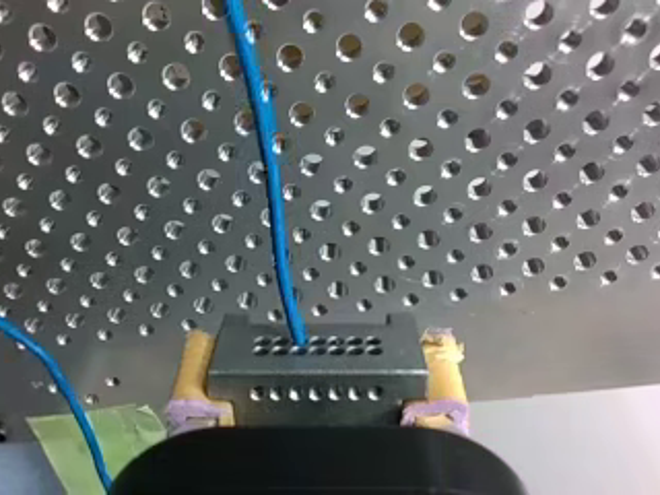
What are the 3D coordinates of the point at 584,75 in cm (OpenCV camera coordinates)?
(8.5, -5.7, 21.2)

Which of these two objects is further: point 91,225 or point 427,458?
point 91,225

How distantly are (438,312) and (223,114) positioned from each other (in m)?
0.123

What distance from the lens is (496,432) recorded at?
0.310 m

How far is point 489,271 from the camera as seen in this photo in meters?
0.258

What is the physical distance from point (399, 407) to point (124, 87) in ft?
0.532

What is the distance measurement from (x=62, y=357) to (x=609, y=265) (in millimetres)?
244

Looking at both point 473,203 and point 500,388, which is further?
point 500,388

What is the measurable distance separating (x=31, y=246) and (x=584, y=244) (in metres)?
0.225

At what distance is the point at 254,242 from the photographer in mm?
255

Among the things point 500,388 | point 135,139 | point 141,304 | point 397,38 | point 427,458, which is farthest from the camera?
point 500,388

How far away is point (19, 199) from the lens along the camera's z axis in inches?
9.55

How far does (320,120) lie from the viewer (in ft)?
0.730

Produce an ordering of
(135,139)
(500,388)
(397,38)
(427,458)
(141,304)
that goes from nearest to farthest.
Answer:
(427,458) → (397,38) → (135,139) → (141,304) → (500,388)

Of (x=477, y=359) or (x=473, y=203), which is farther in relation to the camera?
(x=477, y=359)

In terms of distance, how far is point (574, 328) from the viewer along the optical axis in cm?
27.1

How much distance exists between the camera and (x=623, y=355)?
278 millimetres

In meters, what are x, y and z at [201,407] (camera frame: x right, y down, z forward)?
(-0.022, 0.028, 0.106)

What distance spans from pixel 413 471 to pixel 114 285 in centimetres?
21.3

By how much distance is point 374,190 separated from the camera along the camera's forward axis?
238 mm

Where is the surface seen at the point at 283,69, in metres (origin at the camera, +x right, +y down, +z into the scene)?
(-0.016, -0.061, 0.212)

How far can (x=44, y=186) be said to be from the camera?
0.786 feet

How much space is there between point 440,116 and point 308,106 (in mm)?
47
